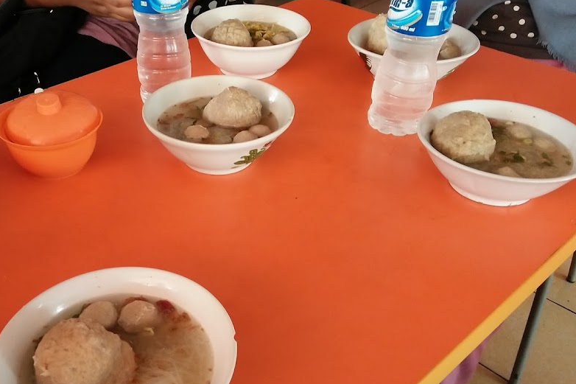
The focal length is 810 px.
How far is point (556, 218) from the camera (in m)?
0.710
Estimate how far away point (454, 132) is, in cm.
72.6
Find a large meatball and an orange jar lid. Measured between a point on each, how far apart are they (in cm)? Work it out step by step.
Large meatball: pixel (79, 361), depth: about 52.6 cm
Orange jar lid: pixel (50, 119), depth: about 75.2 cm
Offset in the image plane: about 19.2 cm
Depth offset = 75.2 - 52.6 = 22.6 cm
Distance = sqrt(offset in the image plane^2 + depth offset^2) = sqrt(19.2^2 + 22.6^2) = 29.7 cm
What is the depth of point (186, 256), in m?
0.677
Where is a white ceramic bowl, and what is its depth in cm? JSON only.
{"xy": [85, 293], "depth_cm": 58.5}
